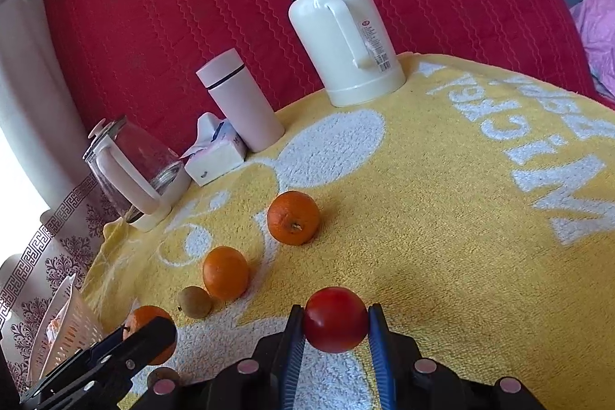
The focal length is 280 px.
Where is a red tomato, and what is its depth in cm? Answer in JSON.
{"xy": [334, 318], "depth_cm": 11.2}
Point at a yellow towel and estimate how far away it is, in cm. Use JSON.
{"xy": [518, 230], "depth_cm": 14.1}
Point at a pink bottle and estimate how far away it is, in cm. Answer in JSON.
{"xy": [227, 79], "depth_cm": 31.8}
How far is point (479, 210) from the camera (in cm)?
16.4
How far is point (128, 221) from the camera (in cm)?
40.7
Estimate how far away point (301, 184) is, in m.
0.274
